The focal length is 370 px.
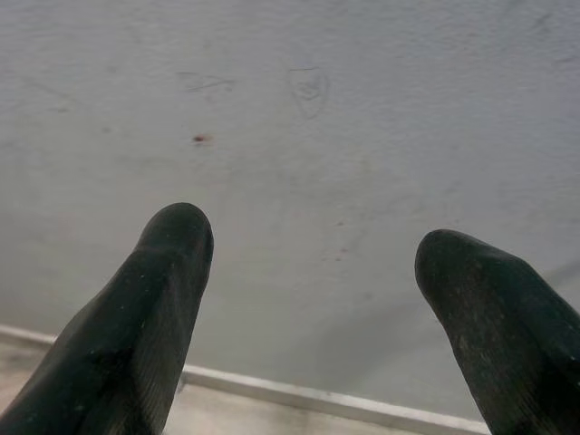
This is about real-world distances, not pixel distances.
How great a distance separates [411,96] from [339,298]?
0.876 feet

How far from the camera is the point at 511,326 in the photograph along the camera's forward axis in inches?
2.56

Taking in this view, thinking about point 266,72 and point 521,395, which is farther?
point 266,72

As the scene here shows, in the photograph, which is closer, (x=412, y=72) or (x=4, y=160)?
(x=412, y=72)

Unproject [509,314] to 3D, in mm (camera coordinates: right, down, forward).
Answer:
(39, 17, 66)

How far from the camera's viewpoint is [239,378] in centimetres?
73.8

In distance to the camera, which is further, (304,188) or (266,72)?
(304,188)

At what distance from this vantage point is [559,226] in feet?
0.997

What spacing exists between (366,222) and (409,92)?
13.2 centimetres

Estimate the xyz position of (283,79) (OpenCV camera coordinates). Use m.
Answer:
(-0.007, -0.098, 0.259)

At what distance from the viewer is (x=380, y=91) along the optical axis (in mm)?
252

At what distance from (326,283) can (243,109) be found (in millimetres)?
228

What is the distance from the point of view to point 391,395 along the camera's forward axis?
652 millimetres

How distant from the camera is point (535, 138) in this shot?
9.99 inches

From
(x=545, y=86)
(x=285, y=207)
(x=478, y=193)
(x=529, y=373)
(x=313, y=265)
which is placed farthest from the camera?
(x=313, y=265)

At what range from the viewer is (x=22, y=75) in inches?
11.84

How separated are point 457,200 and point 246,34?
209 millimetres

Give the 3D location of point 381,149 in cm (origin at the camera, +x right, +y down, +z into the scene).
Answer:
(6.8, -5.3, 28.5)

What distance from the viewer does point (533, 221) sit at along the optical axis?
0.306m

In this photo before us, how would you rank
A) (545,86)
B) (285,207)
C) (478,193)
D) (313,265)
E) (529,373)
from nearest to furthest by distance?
(529,373) < (545,86) < (478,193) < (285,207) < (313,265)

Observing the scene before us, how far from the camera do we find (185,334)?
81 millimetres

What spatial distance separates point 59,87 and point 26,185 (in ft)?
0.542

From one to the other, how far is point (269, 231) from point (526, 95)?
245mm
